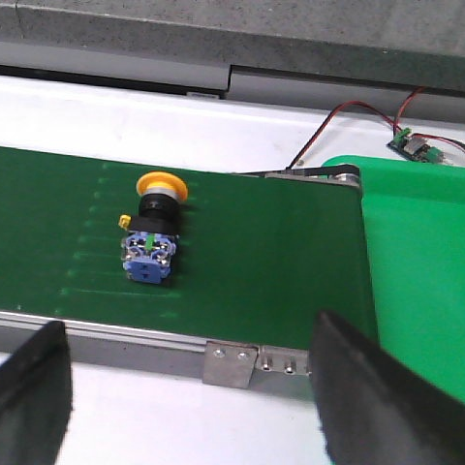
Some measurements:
[request] In comparison with the bright green tray at pixel (431, 215), is the green conveyor belt at pixel (11, 230) positioned left or right in the photo?
[reply] left
[request] Would the fingertips undershoot the level of the bright green tray at pixel (431, 215) were the gripper moved 14 centimetres forward along its axis?
[reply] yep
